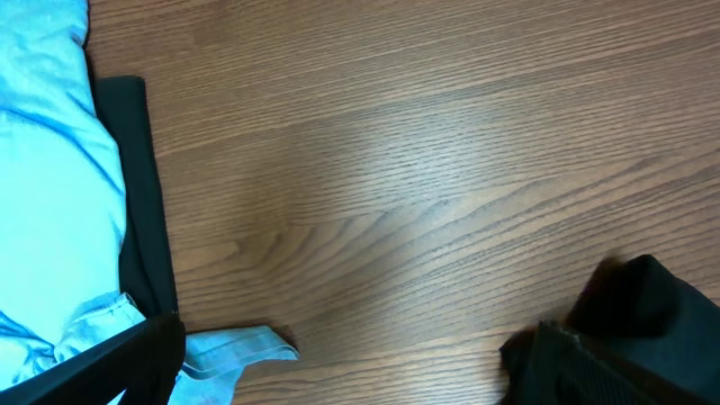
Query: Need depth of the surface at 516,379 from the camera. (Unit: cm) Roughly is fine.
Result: 32
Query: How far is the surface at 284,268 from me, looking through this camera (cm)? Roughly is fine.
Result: 32
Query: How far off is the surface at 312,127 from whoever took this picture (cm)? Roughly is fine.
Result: 32
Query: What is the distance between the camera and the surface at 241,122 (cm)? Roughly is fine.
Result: 32
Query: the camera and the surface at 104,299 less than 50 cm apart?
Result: yes
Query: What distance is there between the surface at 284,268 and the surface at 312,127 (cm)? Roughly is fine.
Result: 13
